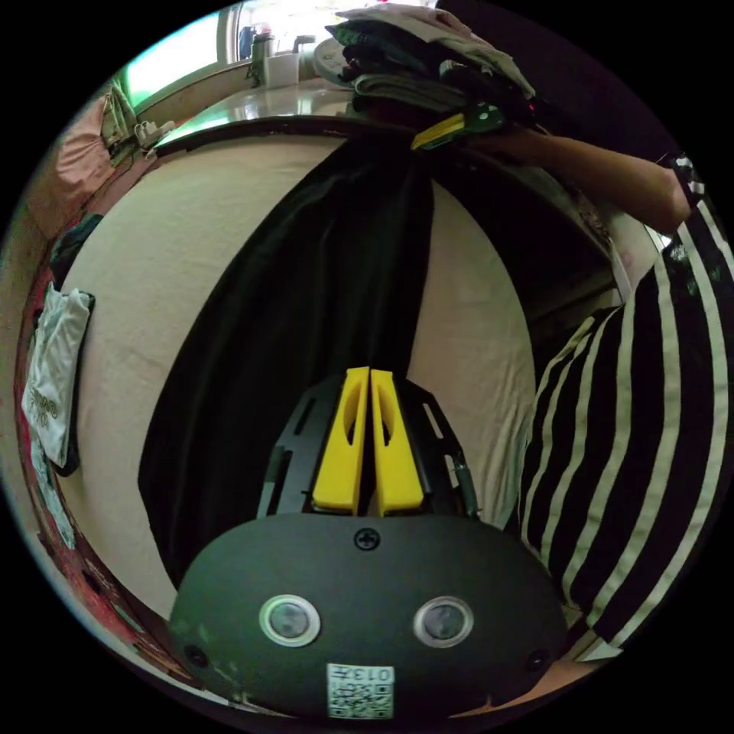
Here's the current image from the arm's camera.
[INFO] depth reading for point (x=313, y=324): 24.7 cm
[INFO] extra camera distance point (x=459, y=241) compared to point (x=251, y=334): 8.5 cm
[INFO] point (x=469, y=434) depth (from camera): 27.1 cm
